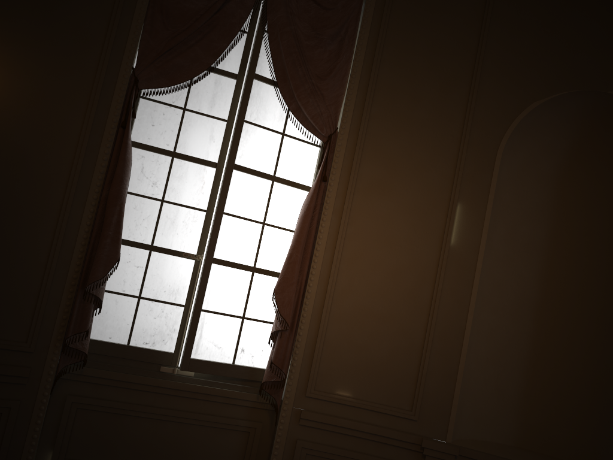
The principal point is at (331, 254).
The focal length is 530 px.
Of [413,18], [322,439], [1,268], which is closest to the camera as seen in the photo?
[1,268]

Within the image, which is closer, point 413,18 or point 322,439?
point 322,439

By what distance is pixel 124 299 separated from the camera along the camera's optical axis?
332 cm

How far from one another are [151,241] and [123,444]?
127cm

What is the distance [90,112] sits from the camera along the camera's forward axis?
9.93 ft

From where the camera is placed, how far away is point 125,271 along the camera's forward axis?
3.33m

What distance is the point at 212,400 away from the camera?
3.40m

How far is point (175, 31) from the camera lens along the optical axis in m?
3.22

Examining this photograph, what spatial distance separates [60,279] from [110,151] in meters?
0.78

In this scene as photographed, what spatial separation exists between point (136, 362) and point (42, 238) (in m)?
0.93

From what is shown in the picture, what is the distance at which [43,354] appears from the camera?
9.64 feet

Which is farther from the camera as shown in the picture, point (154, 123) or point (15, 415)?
point (154, 123)

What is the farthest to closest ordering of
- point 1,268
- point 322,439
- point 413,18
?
point 413,18 > point 322,439 > point 1,268

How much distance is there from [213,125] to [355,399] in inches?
78.5

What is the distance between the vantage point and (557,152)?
142 inches

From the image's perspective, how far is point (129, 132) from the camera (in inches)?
121

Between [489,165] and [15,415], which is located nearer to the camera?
[15,415]

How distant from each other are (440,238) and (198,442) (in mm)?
2020

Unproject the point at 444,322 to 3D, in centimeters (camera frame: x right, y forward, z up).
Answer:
(70, 327, -42)

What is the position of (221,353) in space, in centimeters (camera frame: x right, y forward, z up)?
(-70, 339, -63)

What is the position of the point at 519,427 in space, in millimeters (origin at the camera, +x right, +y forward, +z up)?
(1231, 3472, -1133)

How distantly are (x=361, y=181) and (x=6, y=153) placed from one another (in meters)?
2.02

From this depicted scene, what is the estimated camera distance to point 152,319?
11.0 feet
